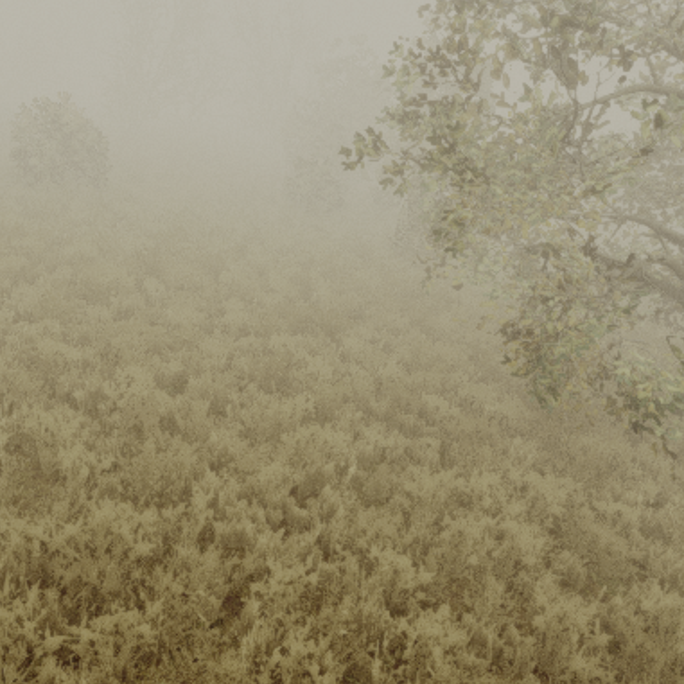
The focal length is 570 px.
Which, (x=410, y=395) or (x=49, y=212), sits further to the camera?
(x=49, y=212)

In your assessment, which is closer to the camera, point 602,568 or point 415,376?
point 602,568

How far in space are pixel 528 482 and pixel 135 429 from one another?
4.43m

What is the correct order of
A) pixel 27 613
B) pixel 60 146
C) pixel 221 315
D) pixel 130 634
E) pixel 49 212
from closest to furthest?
pixel 27 613
pixel 130 634
pixel 221 315
pixel 49 212
pixel 60 146

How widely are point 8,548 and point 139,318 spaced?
4860 mm

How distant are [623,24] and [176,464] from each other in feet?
23.3

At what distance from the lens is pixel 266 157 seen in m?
34.4

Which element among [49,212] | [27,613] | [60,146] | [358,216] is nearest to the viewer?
[27,613]

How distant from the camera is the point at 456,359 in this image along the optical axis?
31.0 feet

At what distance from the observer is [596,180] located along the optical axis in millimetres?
5791

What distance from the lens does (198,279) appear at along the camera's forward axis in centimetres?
1105

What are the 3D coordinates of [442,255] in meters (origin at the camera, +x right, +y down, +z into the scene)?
(1.82, -1.67, 10.80)

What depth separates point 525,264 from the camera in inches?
420

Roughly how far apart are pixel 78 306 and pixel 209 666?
21.8 ft

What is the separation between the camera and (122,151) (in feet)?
86.1

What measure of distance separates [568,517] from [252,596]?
3.43 metres

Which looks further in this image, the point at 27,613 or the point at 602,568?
the point at 602,568

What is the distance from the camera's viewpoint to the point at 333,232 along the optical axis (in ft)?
55.1

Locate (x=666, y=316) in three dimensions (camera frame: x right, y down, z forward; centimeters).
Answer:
(650, -64, 1250)

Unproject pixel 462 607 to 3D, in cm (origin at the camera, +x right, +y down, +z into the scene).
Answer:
(100, 226, 560)

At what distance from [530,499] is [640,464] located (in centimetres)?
232

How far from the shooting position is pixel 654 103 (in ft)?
18.1

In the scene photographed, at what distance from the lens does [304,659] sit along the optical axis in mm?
4559
